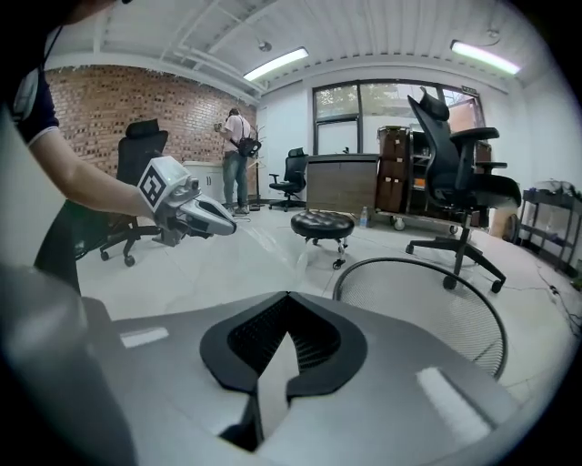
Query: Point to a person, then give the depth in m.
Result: column 237, row 154, 1.76 m
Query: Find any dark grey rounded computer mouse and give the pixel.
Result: I'd need a view that shows the dark grey rounded computer mouse, and this one doesn't.
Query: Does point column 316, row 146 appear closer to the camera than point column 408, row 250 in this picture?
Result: no
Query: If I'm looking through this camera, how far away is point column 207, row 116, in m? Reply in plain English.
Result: It's 1.87 m away.
